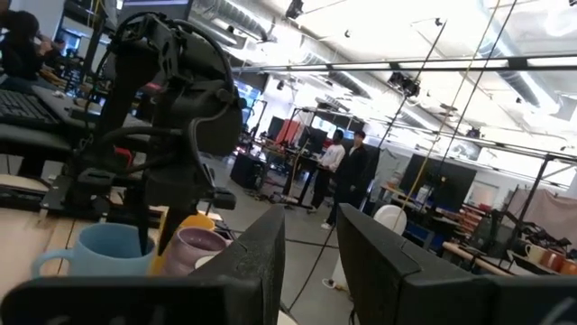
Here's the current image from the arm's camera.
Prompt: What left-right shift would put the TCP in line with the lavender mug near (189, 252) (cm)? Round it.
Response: left by 14

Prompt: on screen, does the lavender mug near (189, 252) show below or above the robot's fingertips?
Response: below

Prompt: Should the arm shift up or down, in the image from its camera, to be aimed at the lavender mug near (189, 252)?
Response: down

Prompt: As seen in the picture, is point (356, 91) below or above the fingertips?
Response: above

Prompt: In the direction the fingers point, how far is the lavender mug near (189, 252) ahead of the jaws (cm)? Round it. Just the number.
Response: 23

